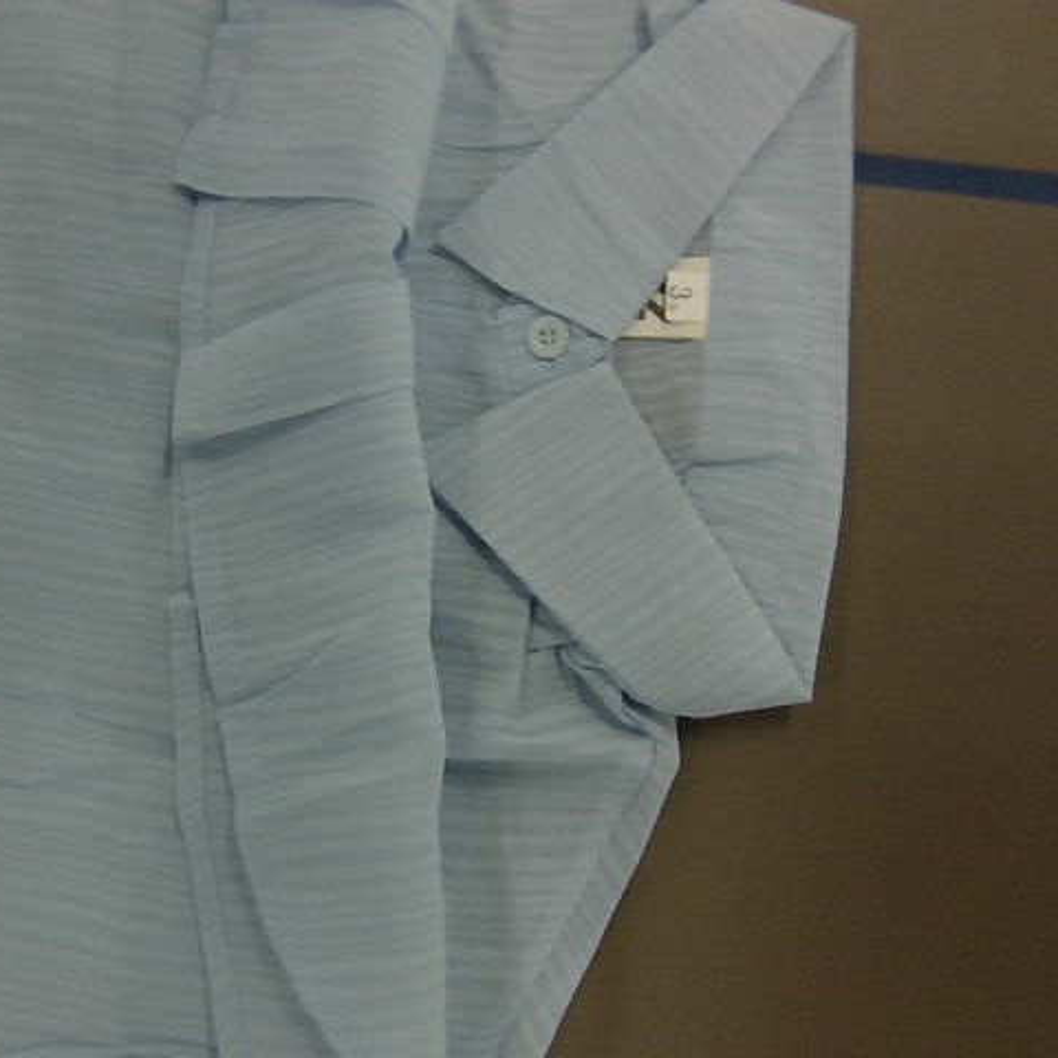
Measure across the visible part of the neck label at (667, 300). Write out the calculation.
Real size ≈ 2.1 cm
Edge pixels: (666, 340), (669, 272)
Size in the image = √((669 - 666)² + (340 - 272)²) = 68 px
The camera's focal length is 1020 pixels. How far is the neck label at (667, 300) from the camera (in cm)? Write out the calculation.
Depth = focal length × real size / size in the image = 1020 × 2.1 / 68 = 31.5 cm
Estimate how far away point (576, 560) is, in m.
0.283
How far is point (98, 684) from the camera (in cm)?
28.3
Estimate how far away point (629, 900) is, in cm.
27.0
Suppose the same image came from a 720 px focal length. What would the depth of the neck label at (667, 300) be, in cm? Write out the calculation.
Depth = focal length × real size / size in the image = 720 × 2.1 / 68 = 22.2 cm
